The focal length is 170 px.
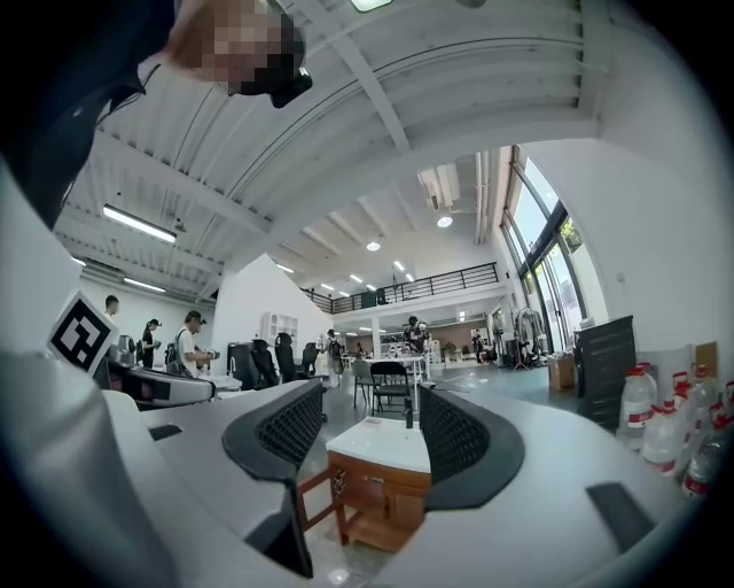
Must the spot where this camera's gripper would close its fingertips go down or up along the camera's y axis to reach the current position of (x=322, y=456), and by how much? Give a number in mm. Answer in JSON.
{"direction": "down", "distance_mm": 1292}

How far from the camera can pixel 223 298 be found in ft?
8.432

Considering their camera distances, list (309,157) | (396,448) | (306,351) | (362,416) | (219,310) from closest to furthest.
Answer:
(396,448), (309,157), (362,416), (219,310), (306,351)

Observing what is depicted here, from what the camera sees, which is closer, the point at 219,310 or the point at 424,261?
the point at 219,310

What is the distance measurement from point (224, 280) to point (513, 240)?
742.9 cm

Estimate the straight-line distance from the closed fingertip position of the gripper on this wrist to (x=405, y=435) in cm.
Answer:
93.0

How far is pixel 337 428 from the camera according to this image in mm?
1670

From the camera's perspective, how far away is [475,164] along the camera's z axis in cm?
346.1

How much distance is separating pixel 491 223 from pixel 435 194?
2.391m

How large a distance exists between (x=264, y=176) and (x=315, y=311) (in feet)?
14.826

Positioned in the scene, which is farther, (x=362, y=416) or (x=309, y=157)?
(x=362, y=416)

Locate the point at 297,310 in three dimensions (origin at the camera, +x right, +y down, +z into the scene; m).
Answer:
(-2.020, 0.400, 4.716)

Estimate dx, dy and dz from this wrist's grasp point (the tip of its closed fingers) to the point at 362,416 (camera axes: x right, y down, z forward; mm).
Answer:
(-71, 1555, 1960)

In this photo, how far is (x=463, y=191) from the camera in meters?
4.370

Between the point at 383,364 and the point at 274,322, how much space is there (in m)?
3.115

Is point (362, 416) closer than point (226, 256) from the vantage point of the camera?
Yes

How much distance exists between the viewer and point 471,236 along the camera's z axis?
635.5cm

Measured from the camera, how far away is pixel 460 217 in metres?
5.604

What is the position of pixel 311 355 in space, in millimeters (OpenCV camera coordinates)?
(-1287, 1320, 3682)

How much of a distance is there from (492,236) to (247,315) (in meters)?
7.564

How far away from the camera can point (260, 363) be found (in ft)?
6.709

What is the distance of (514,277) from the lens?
429.2cm

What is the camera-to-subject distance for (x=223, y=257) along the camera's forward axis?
2.614m

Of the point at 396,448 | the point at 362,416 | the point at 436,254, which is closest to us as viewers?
the point at 396,448

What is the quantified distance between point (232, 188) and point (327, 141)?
1.158 meters

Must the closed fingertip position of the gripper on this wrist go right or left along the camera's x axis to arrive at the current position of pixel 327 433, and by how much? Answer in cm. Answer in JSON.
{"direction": "left", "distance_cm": 43.6}

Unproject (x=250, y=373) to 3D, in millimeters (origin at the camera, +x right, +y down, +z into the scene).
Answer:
(-1825, 1192, 2252)
